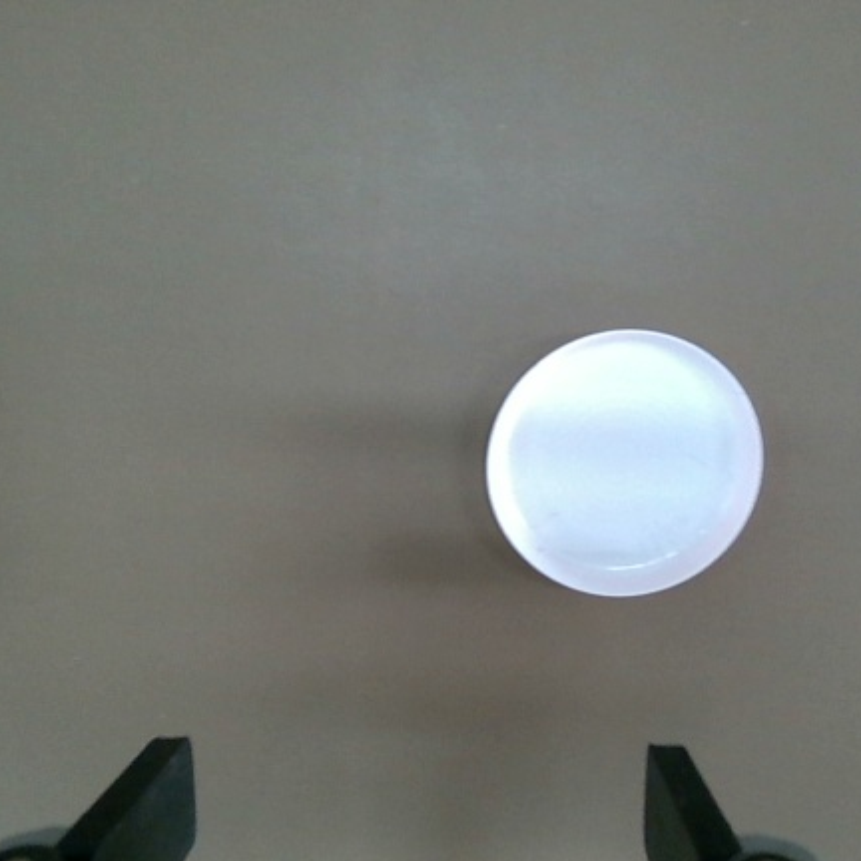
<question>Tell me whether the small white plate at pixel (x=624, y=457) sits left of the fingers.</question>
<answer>no</answer>
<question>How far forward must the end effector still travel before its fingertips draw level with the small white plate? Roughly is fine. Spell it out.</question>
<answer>fifteen inches</answer>
